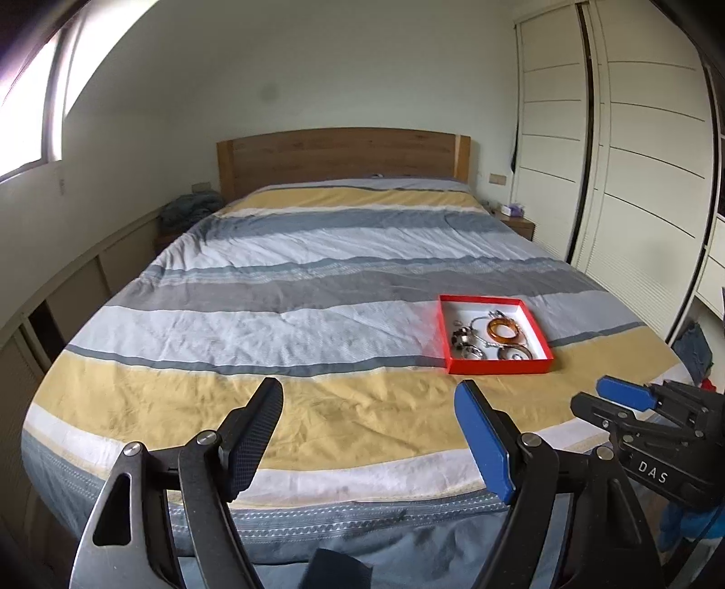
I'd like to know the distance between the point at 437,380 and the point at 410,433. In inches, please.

4.5 in

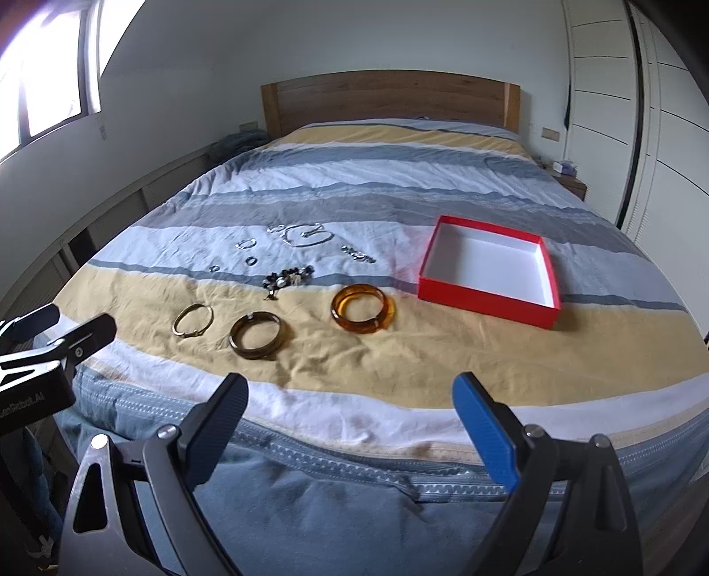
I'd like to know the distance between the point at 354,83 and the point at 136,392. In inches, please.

78.9 in

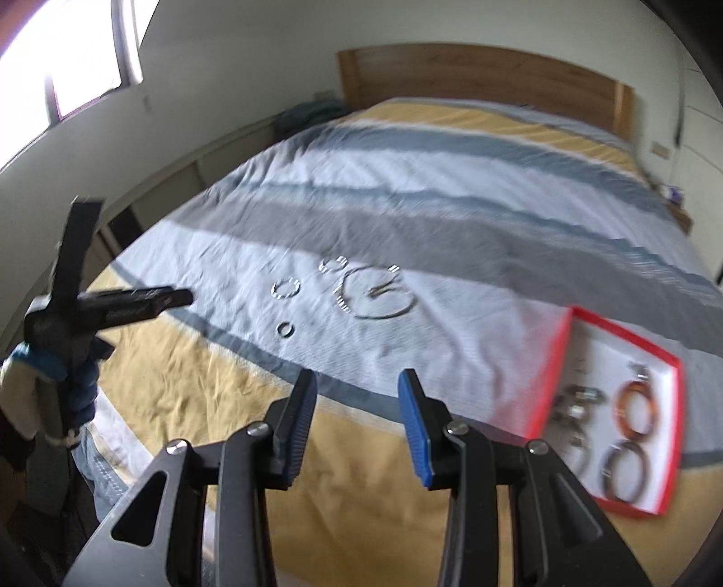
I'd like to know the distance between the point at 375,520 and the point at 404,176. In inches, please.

26.5 in

